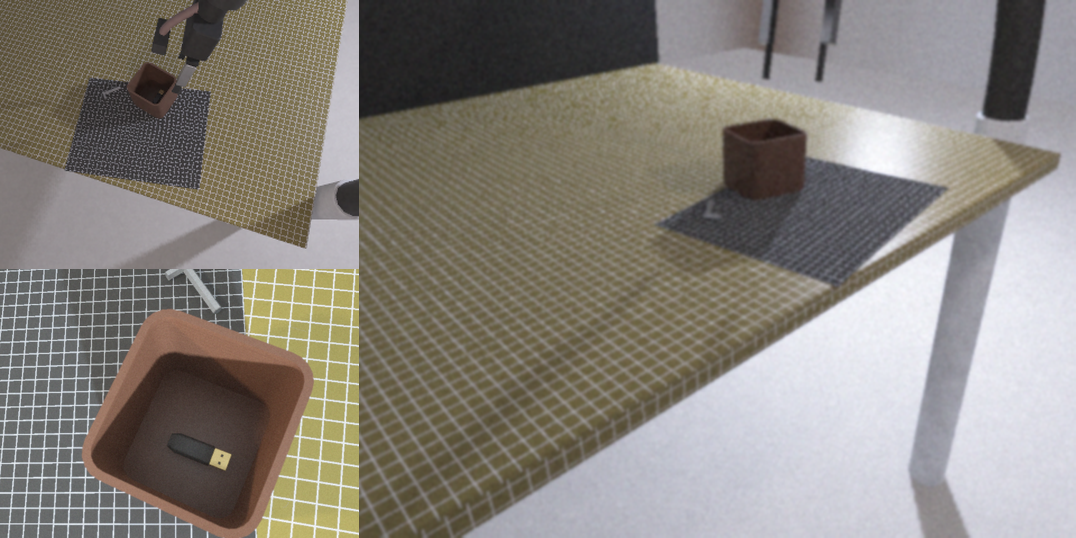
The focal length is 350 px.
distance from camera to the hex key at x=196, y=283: 27 centimetres
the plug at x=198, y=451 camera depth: 23 centimetres
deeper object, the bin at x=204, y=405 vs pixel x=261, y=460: the bin at x=204, y=405
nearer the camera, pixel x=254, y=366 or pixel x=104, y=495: pixel x=254, y=366
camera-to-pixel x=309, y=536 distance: 23 centimetres
